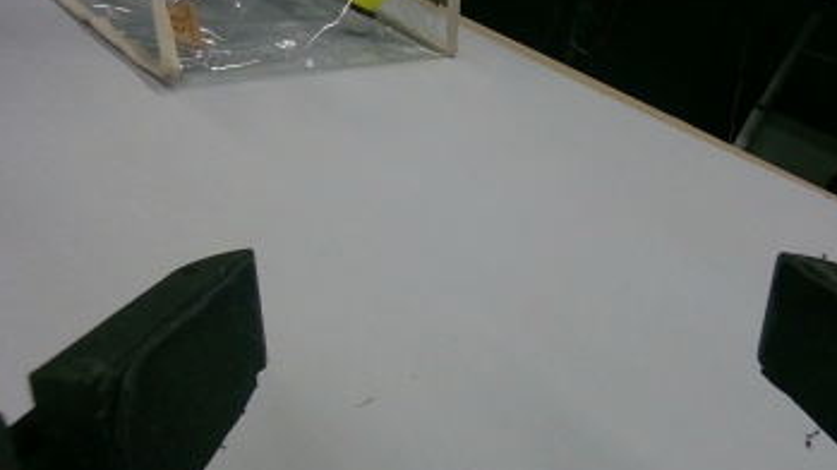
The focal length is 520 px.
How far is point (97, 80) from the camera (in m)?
0.293
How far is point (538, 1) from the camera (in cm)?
180.3
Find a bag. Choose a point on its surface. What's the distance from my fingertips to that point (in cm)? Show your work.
Where the fingertips would meet: at (507, 277), depth ~ 11.2 cm
Bag: at (197, 10), depth ~ 35.2 cm
Ahead = object depth - fingertip depth = 35.2 - 11.2 = 24.0 cm
Right of the fingertips ~ -19.2 cm
Down from the fingertips ~ -16.4 cm
Straight-line distance = sqrt(ahead**2 + right**2 + down**2) = sqrt(24.0**2 + (-19.2)**2 + (-16.4)**2) = 34.8 cm
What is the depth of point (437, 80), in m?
0.411
